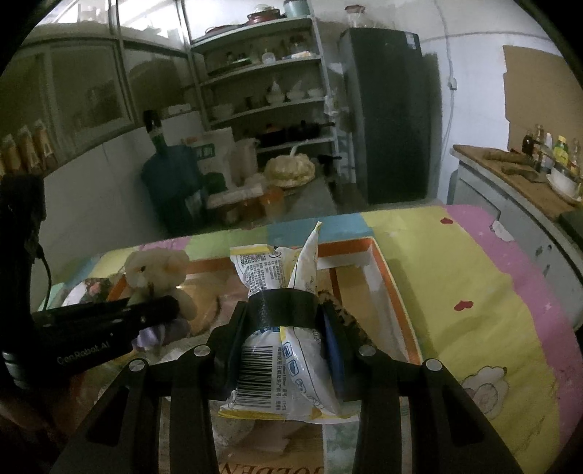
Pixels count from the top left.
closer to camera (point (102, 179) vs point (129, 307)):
Point (129, 307).
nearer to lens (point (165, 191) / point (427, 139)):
Point (165, 191).
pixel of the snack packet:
(277, 332)
